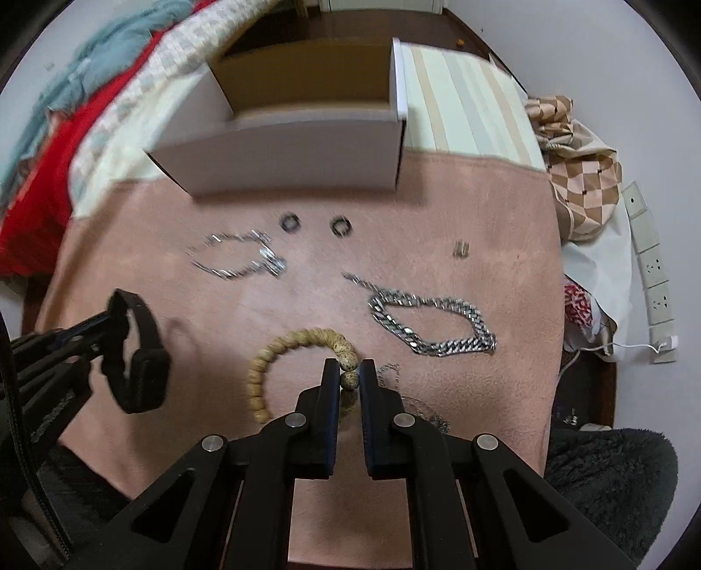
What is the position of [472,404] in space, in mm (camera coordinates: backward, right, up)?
(-145, 77, -66)

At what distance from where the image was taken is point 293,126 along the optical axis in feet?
0.428

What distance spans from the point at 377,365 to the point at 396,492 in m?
0.085

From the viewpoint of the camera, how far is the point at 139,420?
0.511ft

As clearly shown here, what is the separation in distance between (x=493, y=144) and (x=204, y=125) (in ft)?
0.886

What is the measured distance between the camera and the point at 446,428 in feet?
0.469

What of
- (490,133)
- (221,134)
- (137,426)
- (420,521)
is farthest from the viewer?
(490,133)

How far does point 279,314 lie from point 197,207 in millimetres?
123

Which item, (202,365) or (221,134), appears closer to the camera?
(221,134)

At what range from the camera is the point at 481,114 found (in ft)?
0.653

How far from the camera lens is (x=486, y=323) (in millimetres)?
156

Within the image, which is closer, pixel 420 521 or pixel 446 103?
pixel 420 521

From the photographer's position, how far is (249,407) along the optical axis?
0.155 meters

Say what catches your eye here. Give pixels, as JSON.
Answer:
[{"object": "wooden bead bracelet", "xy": [302, 340]}, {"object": "heavy curb-link silver chain", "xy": [434, 325]}, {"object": "smartwatch", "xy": [139, 356]}, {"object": "fine silver bracelet", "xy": [239, 259]}]

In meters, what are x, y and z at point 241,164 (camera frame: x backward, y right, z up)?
(-0.163, -0.075, 0.094)

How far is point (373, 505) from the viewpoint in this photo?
13.4 cm

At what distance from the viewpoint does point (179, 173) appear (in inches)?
6.51

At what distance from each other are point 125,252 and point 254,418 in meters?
0.201
